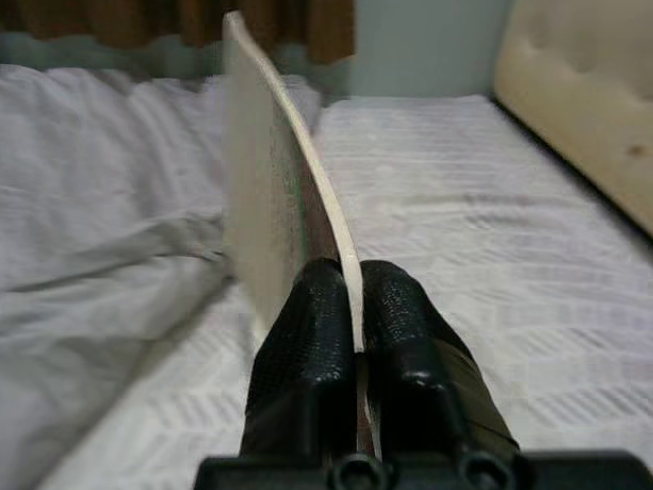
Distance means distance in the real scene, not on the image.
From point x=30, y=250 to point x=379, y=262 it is 54.9 cm.
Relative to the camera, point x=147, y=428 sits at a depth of 34.9 cm.
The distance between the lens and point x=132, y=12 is 82.1 cm.
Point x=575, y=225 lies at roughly 61.5 cm from the camera.
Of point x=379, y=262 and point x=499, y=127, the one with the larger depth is point x=499, y=127.
